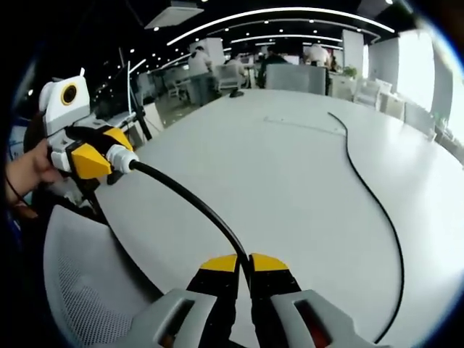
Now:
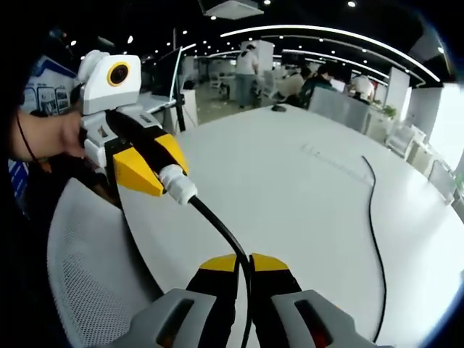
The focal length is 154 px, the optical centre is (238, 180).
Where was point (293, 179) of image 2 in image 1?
[262, 148]
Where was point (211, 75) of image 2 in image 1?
[168, 85]
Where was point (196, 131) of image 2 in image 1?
[162, 135]
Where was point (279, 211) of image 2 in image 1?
[254, 179]
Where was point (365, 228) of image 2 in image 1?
[350, 173]
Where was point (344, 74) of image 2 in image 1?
[296, 48]
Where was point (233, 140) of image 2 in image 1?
[197, 133]
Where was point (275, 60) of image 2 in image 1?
[227, 53]
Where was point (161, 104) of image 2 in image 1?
[122, 120]
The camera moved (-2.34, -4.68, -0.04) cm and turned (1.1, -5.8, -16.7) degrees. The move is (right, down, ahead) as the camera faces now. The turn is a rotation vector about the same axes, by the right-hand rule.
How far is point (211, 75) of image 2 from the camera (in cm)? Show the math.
Match in image 1: (168, 85)
Lens distortion: too large to triangulate
Depth by eye ≈ 410.5 cm
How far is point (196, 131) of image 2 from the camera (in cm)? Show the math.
Match in image 1: (162, 135)
Lens distortion: too large to triangulate
Depth by eye ≈ 62.1 cm
